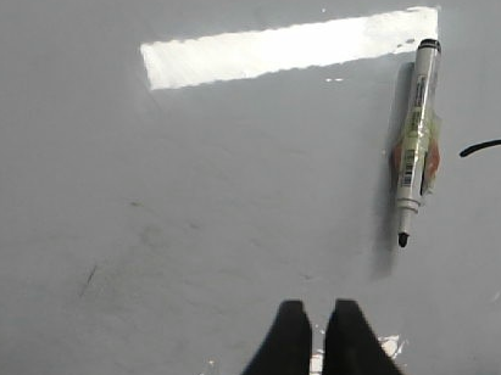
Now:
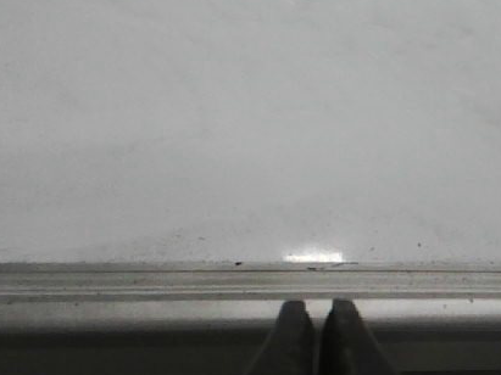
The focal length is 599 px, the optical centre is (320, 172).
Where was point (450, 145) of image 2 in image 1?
out of view
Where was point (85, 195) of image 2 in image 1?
out of view
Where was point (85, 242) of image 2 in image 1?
out of view
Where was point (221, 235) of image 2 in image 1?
out of view
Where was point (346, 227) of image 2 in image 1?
out of view
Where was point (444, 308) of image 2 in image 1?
out of view
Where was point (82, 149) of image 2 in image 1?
out of view
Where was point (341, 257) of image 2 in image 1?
out of view
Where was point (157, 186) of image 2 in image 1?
out of view
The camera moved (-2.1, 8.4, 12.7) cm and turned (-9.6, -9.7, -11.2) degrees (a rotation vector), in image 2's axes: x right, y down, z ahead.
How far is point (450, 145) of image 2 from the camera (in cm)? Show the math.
Same point in image 1: out of view, so can't triangulate
Depth ~ 20.2 cm
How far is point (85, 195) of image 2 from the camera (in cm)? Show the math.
Same point in image 1: out of view, so can't triangulate
Depth ~ 18.8 cm
